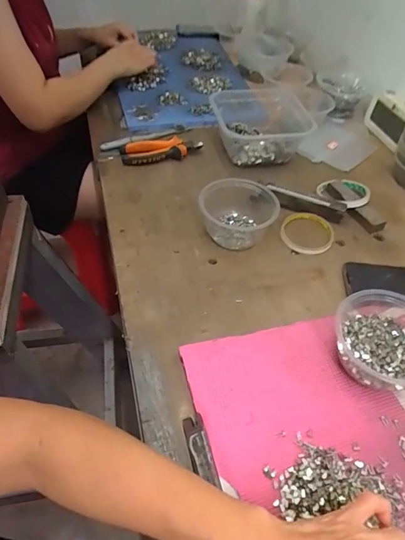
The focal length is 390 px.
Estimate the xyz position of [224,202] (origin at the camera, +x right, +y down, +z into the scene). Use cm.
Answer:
(3.5, -10.6, 61.6)

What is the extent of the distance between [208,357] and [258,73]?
756mm

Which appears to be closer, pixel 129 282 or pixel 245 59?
pixel 129 282

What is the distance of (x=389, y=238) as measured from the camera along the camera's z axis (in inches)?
24.38

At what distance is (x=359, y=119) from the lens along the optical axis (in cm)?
85.3

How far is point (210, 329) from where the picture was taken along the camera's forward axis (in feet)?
1.62

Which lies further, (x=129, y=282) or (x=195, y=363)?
(x=129, y=282)

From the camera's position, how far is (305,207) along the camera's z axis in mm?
641

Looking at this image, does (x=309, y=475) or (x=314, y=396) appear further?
(x=314, y=396)

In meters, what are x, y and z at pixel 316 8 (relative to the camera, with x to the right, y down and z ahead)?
(0.273, -0.629, 0.946)

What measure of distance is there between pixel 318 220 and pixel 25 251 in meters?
0.51

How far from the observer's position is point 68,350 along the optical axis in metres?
1.25

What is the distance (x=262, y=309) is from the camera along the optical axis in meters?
0.52

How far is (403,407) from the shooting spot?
429 mm

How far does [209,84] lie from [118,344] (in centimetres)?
70.5

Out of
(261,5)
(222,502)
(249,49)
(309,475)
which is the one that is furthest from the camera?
(261,5)

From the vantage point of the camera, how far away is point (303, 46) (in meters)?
1.00

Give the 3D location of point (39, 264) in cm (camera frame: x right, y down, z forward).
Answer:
(-33.9, -1.2, 82.2)

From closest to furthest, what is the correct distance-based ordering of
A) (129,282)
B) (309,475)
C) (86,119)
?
(309,475) < (129,282) < (86,119)

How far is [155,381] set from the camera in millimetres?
447

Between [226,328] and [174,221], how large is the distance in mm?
213

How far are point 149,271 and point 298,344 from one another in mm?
221

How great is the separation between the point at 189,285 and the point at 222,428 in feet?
0.65
